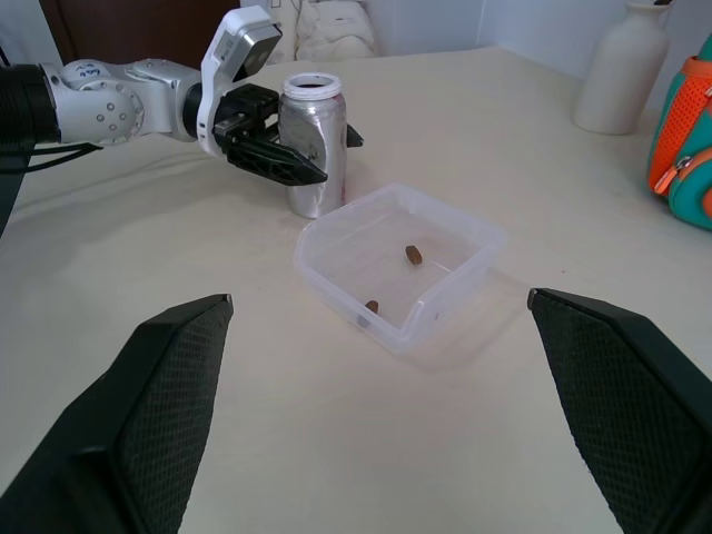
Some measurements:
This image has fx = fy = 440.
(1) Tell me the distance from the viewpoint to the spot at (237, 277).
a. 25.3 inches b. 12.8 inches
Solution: b
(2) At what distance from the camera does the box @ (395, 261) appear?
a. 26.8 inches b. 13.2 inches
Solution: b
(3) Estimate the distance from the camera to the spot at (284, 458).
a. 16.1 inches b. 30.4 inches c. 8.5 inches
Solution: c
